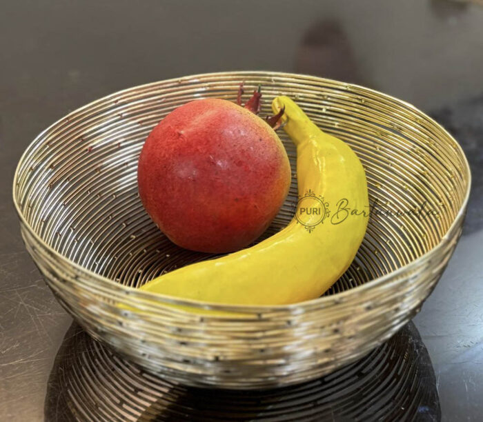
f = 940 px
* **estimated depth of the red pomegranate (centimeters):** 52
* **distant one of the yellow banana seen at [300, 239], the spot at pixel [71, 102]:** spot at pixel [71, 102]
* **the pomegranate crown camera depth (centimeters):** 59
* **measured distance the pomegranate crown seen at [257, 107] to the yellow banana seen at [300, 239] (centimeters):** 11
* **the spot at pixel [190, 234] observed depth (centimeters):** 54
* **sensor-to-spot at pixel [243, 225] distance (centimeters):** 54
